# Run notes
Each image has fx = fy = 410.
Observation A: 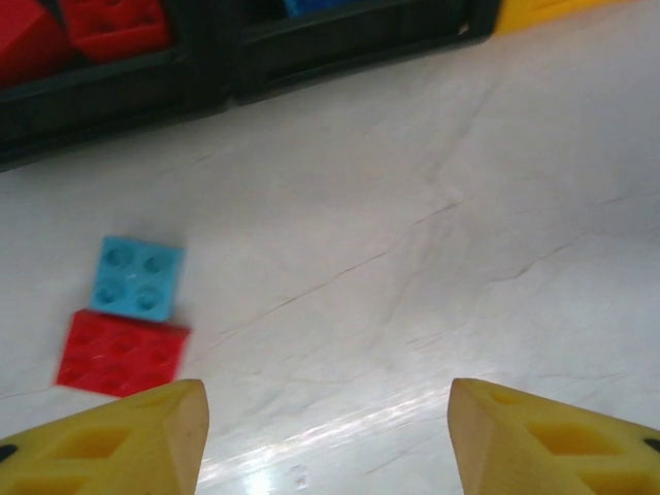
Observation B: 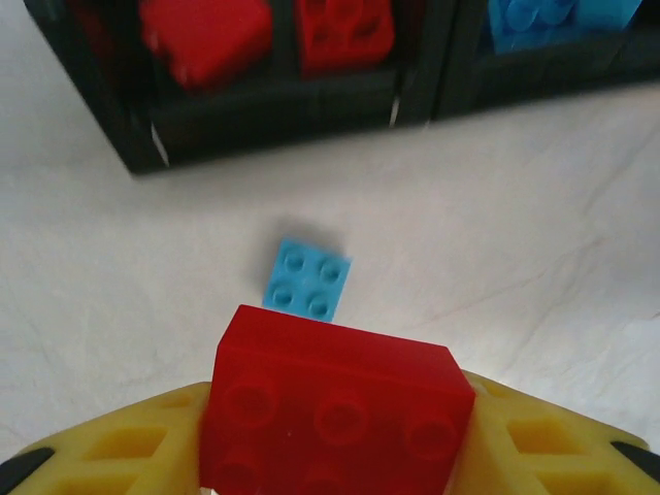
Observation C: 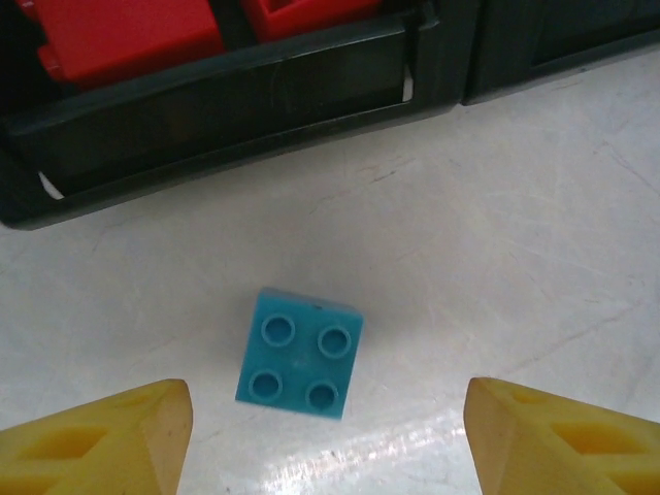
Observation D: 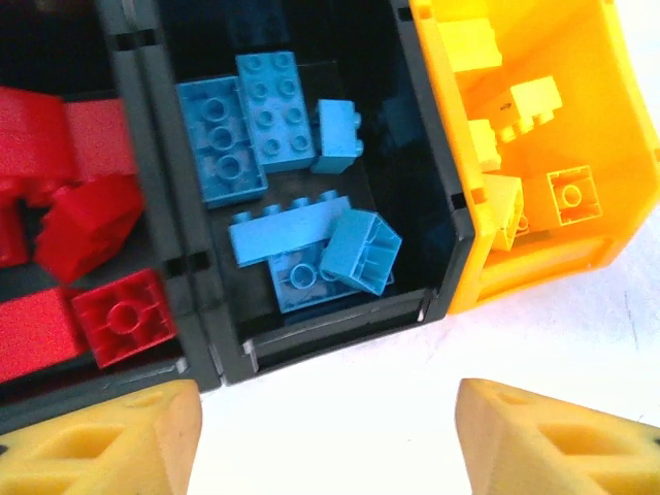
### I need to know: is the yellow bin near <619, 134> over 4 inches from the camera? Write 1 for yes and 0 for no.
1

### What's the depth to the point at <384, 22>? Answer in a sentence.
Its depth is about 7.4 inches.

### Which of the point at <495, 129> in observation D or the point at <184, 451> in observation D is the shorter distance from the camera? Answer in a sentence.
I'd say the point at <184, 451> in observation D.

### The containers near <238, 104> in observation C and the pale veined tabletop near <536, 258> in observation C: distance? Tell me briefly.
Roughly 4.4 inches in a straight line.

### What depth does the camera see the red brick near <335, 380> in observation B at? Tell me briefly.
Somewhere near 2.8 inches.

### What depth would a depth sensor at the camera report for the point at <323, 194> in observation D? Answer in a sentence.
It's 8.3 inches away.

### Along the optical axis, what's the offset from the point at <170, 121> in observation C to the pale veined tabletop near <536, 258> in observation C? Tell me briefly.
About 1.9 inches further away.

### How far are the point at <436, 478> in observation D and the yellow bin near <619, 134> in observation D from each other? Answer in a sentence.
That's roughly 8.7 inches.

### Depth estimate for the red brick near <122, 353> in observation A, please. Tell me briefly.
Roughly 6.8 inches from the viewpoint.

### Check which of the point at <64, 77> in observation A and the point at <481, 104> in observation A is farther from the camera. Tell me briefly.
Looks like the point at <481, 104> in observation A.

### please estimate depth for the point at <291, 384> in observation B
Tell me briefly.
2.8 inches.

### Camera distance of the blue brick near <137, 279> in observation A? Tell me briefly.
Depth: 6.8 inches.

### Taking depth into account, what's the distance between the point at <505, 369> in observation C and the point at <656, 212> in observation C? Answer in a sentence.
I get 3.1 inches.

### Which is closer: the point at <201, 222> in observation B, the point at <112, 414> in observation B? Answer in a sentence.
The point at <112, 414> in observation B is in front.

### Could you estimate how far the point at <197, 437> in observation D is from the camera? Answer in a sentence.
The camera is 3.6 inches from the point at <197, 437> in observation D.

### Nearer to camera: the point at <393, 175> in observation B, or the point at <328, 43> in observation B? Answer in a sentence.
The point at <328, 43> in observation B is the nearer one.

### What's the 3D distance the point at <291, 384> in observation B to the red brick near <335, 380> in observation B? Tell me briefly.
Looks like 0.3 inches.

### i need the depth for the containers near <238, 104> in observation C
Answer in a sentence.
It's about 3.7 inches away.

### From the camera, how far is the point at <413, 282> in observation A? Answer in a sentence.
I'd estimate 8.2 inches.

